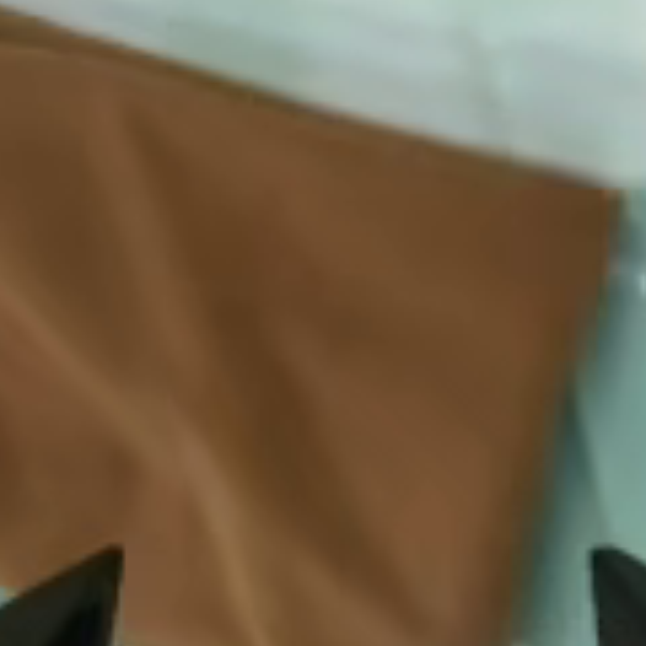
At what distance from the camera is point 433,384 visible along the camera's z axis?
0.915 ft

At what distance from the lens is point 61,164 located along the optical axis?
0.323 metres

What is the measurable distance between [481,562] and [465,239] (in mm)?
77

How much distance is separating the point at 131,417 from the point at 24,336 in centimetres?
4.1

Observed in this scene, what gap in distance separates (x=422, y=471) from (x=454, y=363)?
0.095 ft

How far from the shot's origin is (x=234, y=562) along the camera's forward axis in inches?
12.54

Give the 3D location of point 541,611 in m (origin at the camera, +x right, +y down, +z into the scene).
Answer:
(0.052, 0.069, 0.292)

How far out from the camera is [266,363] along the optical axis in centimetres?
30.1

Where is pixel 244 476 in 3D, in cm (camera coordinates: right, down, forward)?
(-1.9, 3.8, 30.8)

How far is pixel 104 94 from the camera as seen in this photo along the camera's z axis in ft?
1.023

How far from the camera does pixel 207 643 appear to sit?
335mm

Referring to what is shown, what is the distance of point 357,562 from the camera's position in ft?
0.992

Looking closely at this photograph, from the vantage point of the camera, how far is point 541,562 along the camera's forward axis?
0.287 m

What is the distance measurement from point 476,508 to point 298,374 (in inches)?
2.11

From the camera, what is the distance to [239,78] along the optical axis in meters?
0.305

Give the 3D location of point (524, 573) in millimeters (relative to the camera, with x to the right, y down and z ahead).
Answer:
(48, 59, 289)

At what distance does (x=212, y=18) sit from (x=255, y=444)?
0.346 feet

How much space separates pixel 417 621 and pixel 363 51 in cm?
13.6
